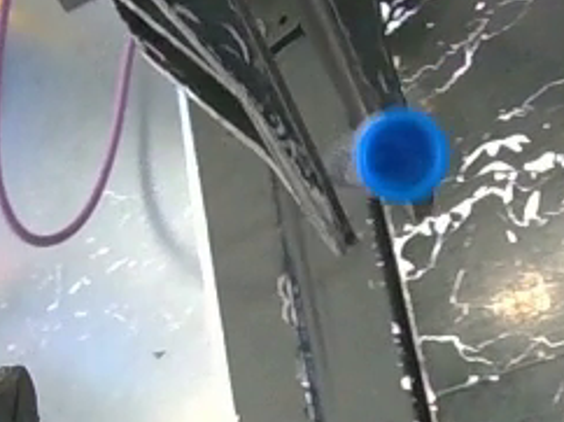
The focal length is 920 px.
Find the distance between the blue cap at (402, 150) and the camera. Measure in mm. 136
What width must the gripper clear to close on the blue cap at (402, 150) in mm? 14
